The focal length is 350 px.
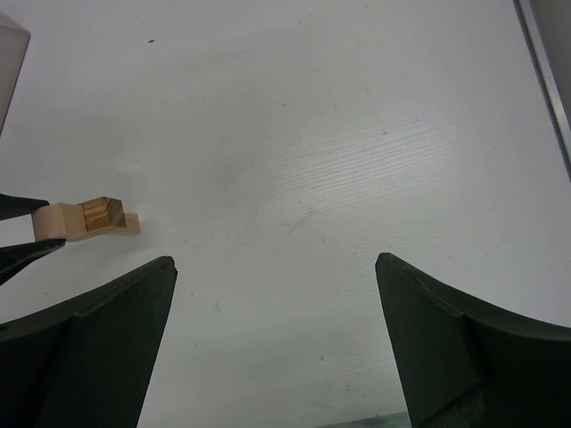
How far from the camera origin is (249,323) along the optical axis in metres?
0.412

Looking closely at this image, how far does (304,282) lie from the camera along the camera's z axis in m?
0.408

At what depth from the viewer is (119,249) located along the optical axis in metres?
0.438

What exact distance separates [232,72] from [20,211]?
275 millimetres

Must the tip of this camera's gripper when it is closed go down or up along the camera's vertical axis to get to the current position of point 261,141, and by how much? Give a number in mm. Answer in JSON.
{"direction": "up", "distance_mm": 110}

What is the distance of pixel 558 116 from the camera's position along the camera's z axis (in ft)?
1.284

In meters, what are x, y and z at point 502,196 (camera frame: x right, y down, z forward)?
(0.241, -0.022, 0.390)

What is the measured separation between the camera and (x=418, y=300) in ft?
0.328

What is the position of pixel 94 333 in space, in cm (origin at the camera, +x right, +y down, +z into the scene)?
(-4.8, 2.9, 8.8)

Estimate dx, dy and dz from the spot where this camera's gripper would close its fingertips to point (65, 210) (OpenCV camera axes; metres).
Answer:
(-0.190, -0.024, 0.158)

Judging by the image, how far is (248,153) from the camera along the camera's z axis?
42.7 cm

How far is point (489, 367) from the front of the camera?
0.215ft

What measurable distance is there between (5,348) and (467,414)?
0.092m

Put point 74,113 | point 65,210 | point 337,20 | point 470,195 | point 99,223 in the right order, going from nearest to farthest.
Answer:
point 65,210, point 99,223, point 470,195, point 337,20, point 74,113

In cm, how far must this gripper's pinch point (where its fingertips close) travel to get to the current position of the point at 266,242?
26.8

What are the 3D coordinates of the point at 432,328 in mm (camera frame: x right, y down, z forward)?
(38, 29, 91)

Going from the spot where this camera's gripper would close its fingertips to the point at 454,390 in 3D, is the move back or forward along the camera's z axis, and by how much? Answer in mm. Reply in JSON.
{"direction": "back", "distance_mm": 70}

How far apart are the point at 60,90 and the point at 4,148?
108 mm

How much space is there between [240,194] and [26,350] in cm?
36.2

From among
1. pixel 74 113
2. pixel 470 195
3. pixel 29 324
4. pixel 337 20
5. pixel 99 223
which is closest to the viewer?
pixel 29 324

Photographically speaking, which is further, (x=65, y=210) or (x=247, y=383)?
(x=247, y=383)

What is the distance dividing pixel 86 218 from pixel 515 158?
0.455m

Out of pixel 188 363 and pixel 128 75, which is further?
pixel 128 75

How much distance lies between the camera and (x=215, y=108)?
0.436 metres

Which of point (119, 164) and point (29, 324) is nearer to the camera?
point (29, 324)

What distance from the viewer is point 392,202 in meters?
0.403

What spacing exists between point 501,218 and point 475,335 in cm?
37.7
